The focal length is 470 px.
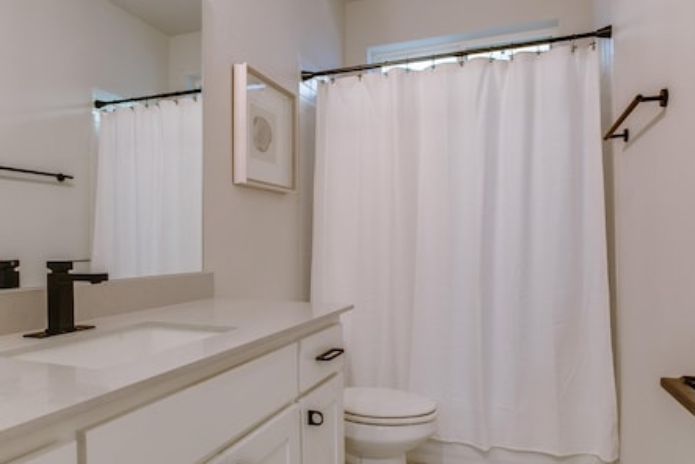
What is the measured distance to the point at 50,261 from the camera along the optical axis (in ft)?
3.49

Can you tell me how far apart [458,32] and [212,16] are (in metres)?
1.59

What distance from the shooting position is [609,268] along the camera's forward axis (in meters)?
2.14

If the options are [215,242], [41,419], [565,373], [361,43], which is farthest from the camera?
[361,43]

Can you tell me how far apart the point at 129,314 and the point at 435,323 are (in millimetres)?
1433

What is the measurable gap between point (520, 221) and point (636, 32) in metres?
0.83

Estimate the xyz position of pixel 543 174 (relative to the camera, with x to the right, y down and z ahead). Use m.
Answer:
(0.86, -0.25, 2.16)

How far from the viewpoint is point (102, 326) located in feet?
3.56

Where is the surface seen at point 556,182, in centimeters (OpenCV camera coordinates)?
(91, -21, 214)

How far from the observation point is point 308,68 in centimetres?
248

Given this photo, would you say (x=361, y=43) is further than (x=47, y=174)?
Yes

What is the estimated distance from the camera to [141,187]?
4.54 ft

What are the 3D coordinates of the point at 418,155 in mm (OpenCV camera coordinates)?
(340, -366, 2359)

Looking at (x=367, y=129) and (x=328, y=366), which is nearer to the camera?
(x=328, y=366)

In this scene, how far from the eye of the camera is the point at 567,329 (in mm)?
2096

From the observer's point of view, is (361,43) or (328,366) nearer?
(328,366)

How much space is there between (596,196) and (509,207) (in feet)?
1.14

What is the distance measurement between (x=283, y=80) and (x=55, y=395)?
188 cm

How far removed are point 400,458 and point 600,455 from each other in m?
0.87

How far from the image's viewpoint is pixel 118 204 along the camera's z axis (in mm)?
1281

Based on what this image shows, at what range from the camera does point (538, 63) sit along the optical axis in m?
2.20

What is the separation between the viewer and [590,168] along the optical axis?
2.08 m

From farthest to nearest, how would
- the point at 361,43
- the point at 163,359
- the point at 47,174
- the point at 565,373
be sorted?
1. the point at 361,43
2. the point at 565,373
3. the point at 47,174
4. the point at 163,359
